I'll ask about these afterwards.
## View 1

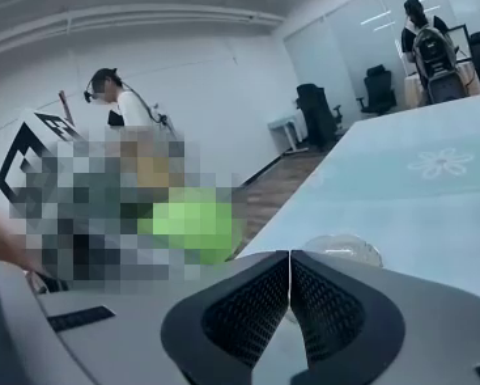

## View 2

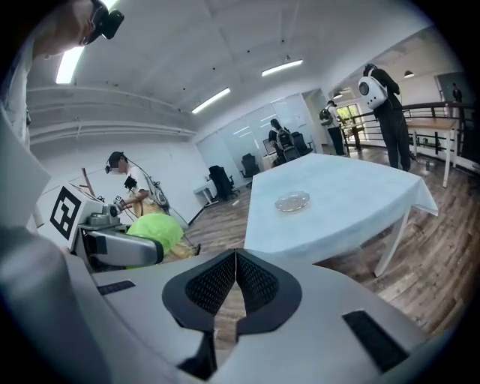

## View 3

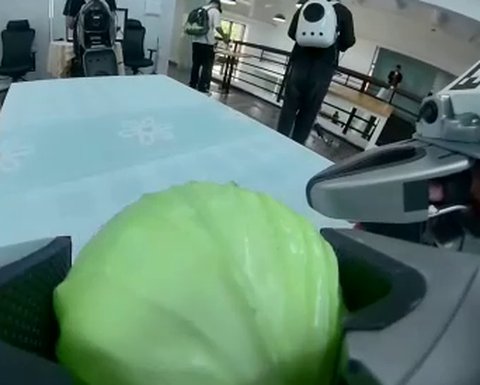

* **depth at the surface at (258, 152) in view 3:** 55 centimetres
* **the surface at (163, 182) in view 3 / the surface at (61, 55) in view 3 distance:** 270 centimetres
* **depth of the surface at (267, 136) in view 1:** 342 centimetres
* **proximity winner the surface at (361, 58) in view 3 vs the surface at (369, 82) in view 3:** The surface at (369, 82) in view 3
